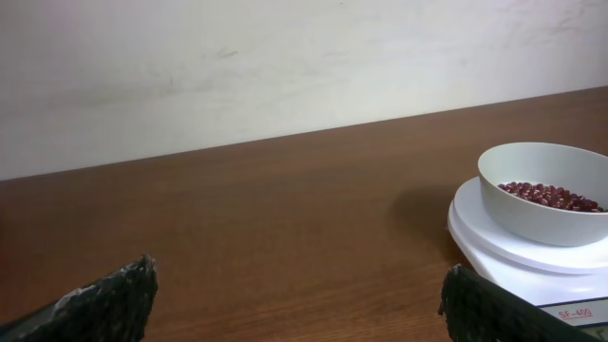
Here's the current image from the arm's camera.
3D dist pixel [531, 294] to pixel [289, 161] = 376 mm.
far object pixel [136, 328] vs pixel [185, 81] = Pixel [185, 81].
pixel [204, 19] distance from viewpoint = 513 mm.
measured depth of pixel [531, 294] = 243 mm.
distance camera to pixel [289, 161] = 534 mm.
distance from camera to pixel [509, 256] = 263 mm.
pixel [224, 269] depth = 335 mm.
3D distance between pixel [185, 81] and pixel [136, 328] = 541 mm.
